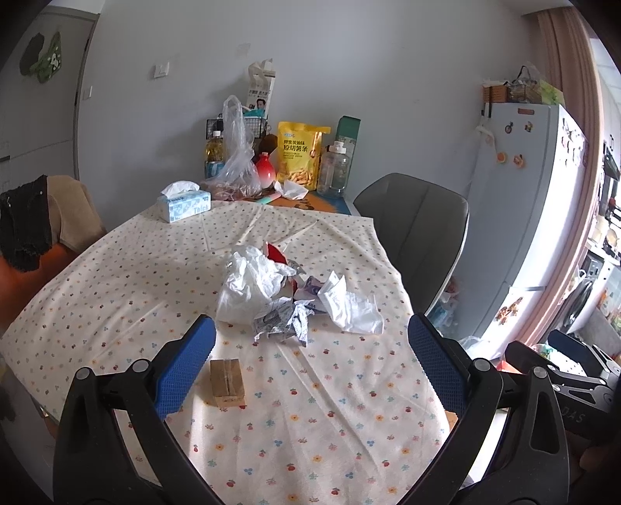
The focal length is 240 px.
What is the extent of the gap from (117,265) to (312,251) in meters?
0.403

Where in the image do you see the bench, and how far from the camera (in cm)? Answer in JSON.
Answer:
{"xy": [116, 295], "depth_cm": 28.2}

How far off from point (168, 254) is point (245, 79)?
37.79 inches

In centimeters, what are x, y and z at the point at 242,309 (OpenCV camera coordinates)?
(-8.3, 7.4, 27.8)

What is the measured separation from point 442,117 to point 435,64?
305 mm

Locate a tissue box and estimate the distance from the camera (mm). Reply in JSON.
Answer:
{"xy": [184, 204], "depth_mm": 552}

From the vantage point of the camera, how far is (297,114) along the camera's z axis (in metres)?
0.998

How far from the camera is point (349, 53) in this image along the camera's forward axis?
2.768 feet

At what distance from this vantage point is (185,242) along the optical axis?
46.2 centimetres

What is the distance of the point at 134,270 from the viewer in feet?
1.136

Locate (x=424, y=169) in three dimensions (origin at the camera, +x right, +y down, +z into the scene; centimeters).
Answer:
(58.5, -40.4, 108.5)

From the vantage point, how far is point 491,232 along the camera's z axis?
36.04 inches

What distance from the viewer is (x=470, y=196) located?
3.504 feet

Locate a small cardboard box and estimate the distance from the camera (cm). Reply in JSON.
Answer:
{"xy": [228, 382], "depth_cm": 19.1}

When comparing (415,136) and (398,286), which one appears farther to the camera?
(415,136)

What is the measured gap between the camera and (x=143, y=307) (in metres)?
0.278

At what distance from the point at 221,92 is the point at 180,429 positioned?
125.9cm

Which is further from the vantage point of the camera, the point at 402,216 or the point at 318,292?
the point at 402,216

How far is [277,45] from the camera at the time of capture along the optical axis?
0.819 meters

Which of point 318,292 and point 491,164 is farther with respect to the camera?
point 491,164
